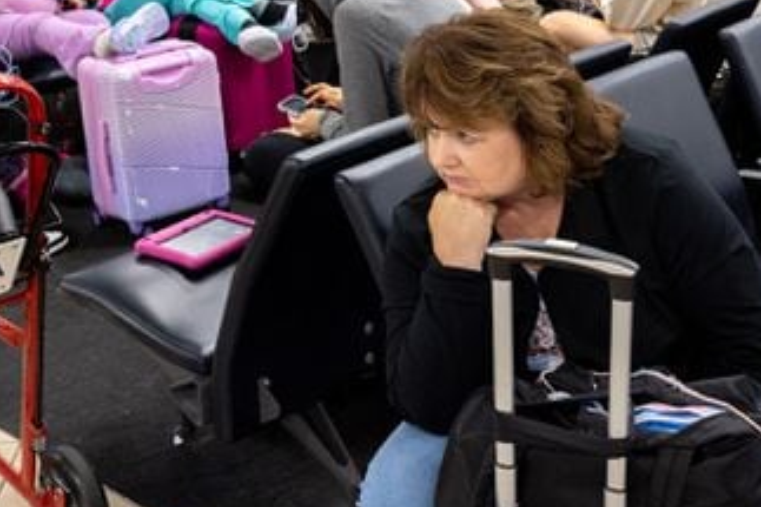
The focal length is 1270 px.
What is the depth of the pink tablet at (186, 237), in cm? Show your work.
Endpoints: (141, 259), (244, 215)
Physical size ≈ 23.1 cm
Apparent size = √((244 − 141)² + (259 − 215)²) = 112 px
Distance from the camera = focal length × physical size ÷ apparent size = 1270 × 23.1 ÷ 112 = 261.9 cm
